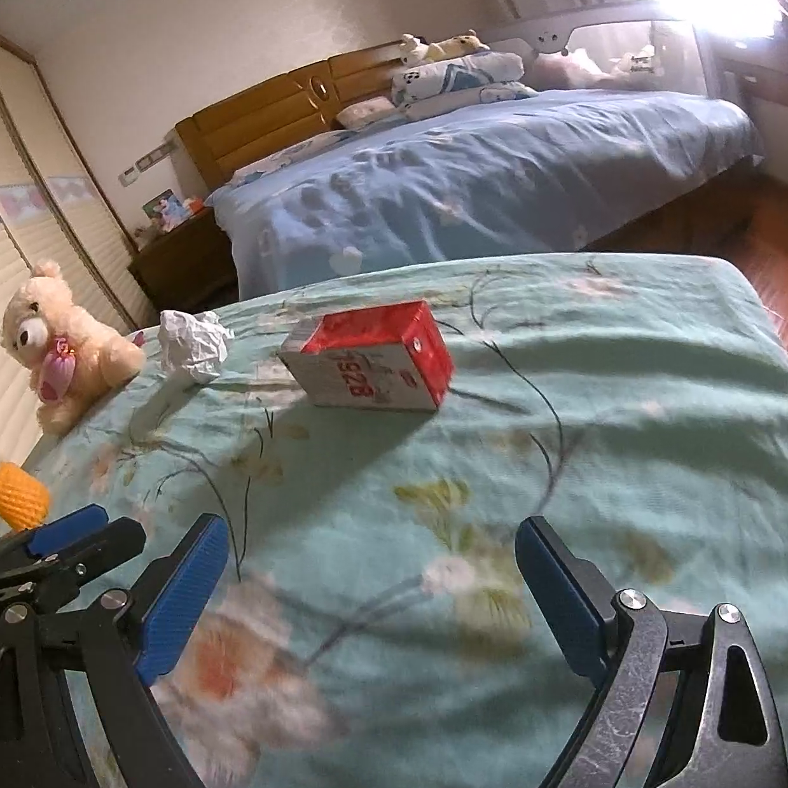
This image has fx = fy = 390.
### Which of these is closer to the viewer: the teddy bear seen at [76, 359] or the red wrapper?
red wrapper

### narrower than 100 millimetres, the red wrapper? Yes or no?
yes

### I want to know how far the red wrapper seen at [380, 356] is from the teddy bear seen at [76, 359]. (in mm) Roughly is fine. Digits only.
423

